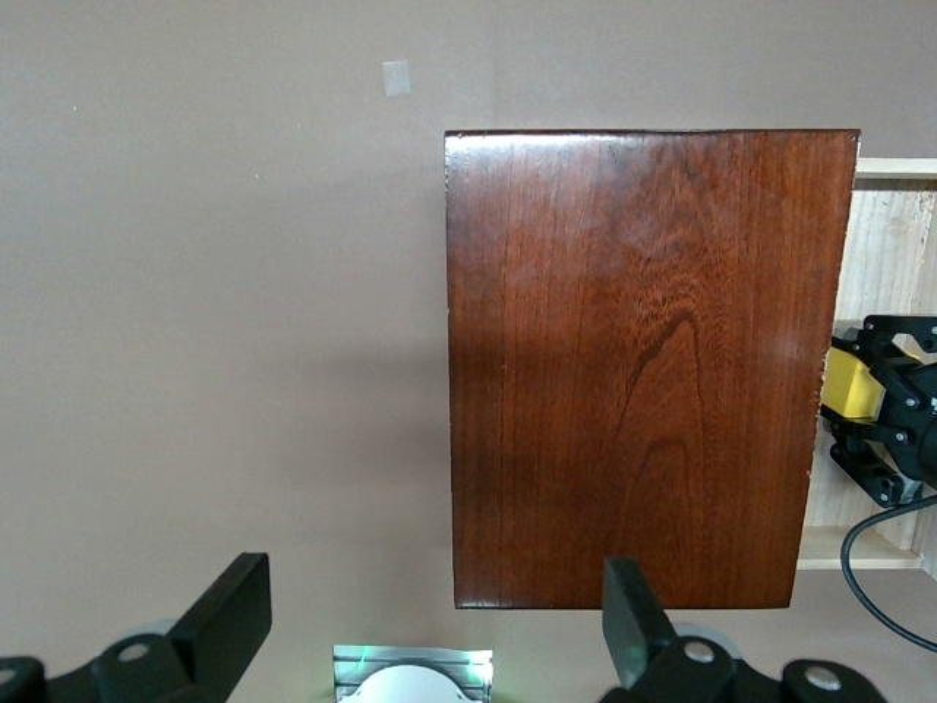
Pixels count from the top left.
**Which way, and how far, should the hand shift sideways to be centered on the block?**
Right by 0.292 m

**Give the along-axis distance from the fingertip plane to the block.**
0.256 m

